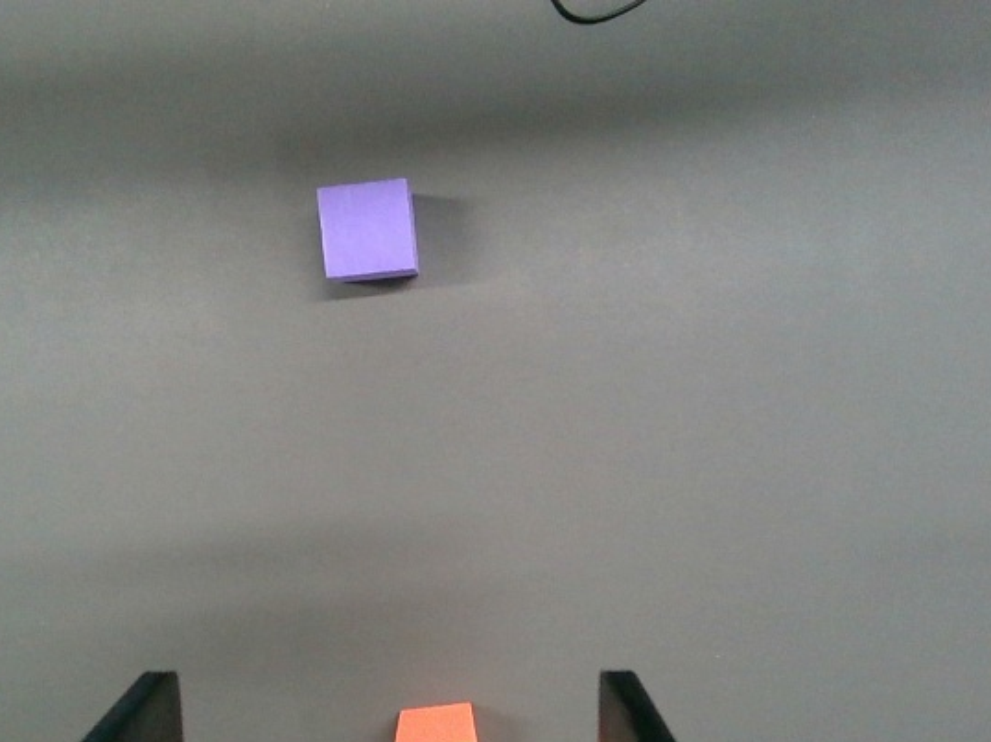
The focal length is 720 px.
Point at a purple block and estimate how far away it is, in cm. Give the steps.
Pixel: (367, 220)
Edges: (362, 182), (373, 279)
Size in the image = √((373 − 362)² + (279 − 182)²) = 98 px
Real size ≈ 6.5 cm
Depth = focal length × real size / size in the image = 720 × 6.5 / 98 = 47.8 cm
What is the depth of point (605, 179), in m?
0.526
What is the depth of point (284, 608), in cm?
59.2
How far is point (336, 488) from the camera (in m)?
0.574
